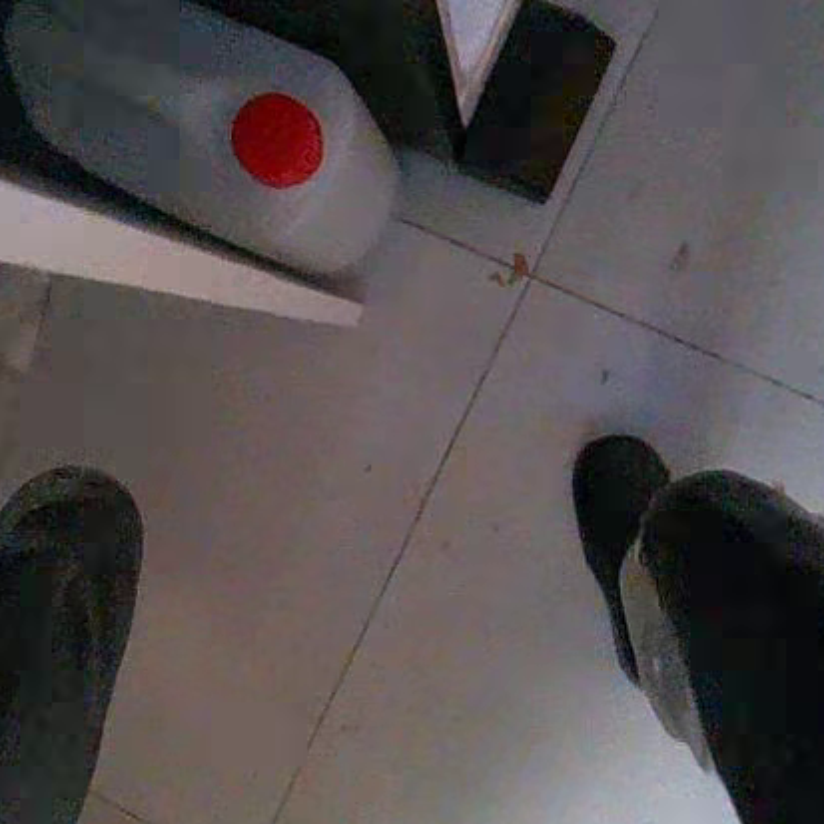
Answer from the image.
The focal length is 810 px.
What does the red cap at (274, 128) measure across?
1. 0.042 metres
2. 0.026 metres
1
